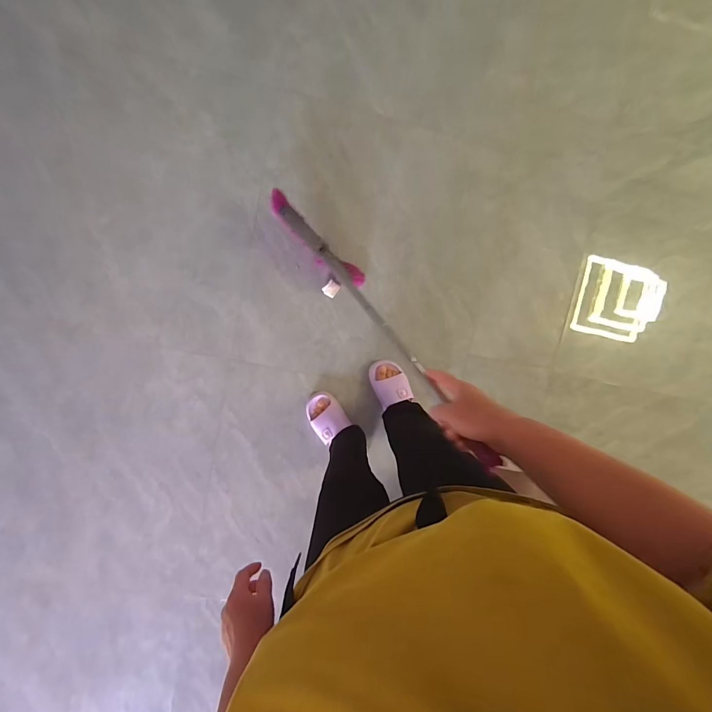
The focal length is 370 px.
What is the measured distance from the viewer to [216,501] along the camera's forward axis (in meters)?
1.121

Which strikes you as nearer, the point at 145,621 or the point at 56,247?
the point at 56,247

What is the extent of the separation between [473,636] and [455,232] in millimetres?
1086

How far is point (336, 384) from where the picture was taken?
1.132 m

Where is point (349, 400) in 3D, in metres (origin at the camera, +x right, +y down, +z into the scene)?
(-0.019, 0.138, 1.145)

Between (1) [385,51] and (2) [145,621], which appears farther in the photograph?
(2) [145,621]

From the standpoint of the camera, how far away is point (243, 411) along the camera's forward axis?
1108 millimetres

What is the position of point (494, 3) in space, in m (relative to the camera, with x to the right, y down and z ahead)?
(0.407, -1.034, 1.071)

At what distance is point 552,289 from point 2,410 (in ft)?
5.483

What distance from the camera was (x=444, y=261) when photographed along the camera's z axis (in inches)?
43.75

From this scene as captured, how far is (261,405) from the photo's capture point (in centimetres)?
110.9

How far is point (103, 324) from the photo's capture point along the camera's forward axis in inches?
40.64

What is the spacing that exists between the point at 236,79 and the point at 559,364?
1277 millimetres

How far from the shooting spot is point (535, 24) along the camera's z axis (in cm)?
110.6

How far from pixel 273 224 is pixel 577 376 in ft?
3.417

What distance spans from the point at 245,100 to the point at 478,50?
0.716m

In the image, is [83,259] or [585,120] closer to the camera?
[83,259]

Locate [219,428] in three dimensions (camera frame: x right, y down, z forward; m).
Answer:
(-0.414, 0.221, 1.109)

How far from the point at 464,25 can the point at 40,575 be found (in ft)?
6.753

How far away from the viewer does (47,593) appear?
1.105 metres

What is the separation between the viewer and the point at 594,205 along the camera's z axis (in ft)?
3.968
